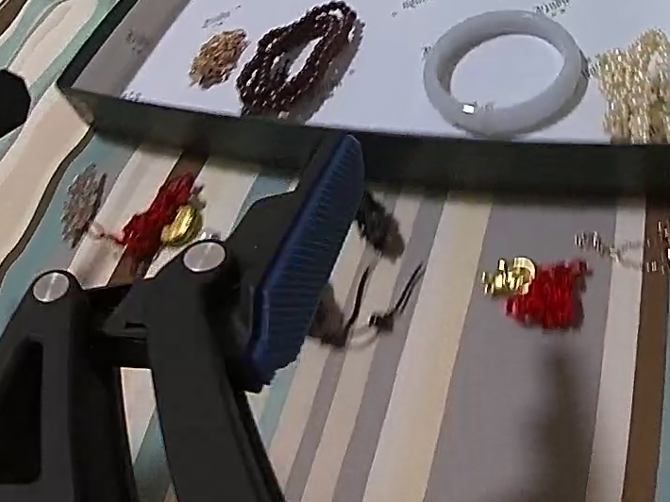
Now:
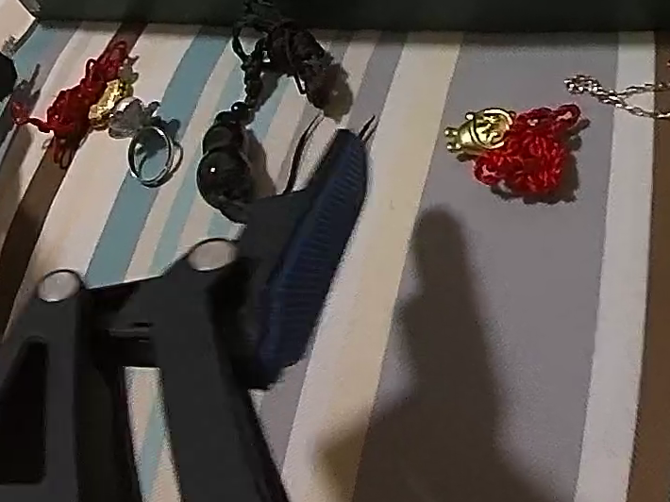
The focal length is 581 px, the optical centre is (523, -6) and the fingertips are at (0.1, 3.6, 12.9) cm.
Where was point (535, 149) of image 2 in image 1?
[552, 295]
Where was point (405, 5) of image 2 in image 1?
[445, 167]
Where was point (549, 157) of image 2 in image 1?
[563, 301]
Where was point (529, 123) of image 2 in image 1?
[548, 275]
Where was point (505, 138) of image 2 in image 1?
[529, 285]
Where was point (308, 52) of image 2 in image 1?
[367, 208]
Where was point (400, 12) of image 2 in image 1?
[441, 173]
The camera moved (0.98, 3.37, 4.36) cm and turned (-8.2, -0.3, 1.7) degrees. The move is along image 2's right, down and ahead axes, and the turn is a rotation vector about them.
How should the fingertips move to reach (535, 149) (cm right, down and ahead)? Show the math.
Same point in image 1: (552, 295)
Lens distortion: too large to triangulate
Estimated depth ≈ 13.5 cm
Right of the camera = (x − centre x) × depth ÷ focal length = (535 − 523) × 13.5 ÷ 581 = 0.3 cm
Down from the camera = (y − centre y) × depth ÷ focal length = (149 − (-6)) × 13.5 ÷ 581 = 3.6 cm
Offset = (right, down, depth) − fingertips = (0.3, 3.6, 13.5) − (0.1, 3.6, 12.9) = (0.2, 0.0, 0.6) cm
Would the fingertips close on that exact spot? maybe
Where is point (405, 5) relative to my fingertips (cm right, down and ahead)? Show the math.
Same point in image 1: (445, 167)
Lens distortion: too large to triangulate
Estimated depth ≈ 16.8 cm
Right of the camera = (x − centre x) × depth ÷ focal length = (405 − 523) × 16.8 ÷ 581 = -3.4 cm
Down from the camera = (y − centre y) × depth ÷ focal length = (5 − (-6)) × 16.8 ÷ 581 = 0.3 cm
Offset = (right, down, depth) − fingertips = (-3.4, 0.3, 16.8) − (0.1, 3.6, 12.9) = (-3.5, -3.3, 3.9) cm
Would the fingertips close on that exact spot? no
